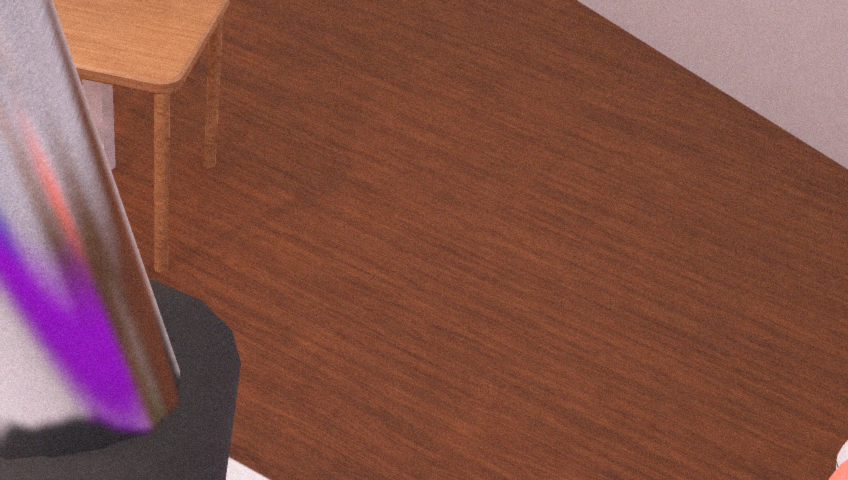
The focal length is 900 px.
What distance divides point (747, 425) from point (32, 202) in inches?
72.28

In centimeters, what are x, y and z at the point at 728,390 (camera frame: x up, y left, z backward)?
(-32.0, -64.7, -191.9)

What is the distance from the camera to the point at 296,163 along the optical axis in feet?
7.349

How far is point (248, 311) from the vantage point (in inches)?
72.07

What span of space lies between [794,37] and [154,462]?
111.05 inches

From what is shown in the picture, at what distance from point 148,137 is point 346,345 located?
799mm

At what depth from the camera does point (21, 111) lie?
215 mm

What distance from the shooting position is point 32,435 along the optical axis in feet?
0.888

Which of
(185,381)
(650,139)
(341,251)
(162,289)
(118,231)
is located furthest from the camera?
(650,139)

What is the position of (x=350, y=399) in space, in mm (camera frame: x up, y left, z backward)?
(-302, 139, -1708)

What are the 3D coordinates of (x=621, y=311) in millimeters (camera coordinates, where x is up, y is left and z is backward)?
(-162, -448, -2048)

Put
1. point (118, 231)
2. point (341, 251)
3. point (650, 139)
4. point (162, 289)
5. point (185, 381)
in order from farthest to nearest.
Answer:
point (650, 139) → point (341, 251) → point (162, 289) → point (185, 381) → point (118, 231)

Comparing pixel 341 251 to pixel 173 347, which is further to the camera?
pixel 341 251

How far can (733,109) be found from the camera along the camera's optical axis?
2.900 meters

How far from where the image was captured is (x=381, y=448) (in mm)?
1636

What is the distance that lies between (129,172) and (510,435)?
106.6 centimetres

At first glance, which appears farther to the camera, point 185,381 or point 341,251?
point 341,251

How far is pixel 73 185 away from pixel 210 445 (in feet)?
0.390

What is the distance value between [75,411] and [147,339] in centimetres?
3.0

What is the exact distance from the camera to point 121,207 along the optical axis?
0.885 ft

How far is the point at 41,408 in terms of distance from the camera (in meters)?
0.264

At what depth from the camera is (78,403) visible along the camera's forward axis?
0.268 metres
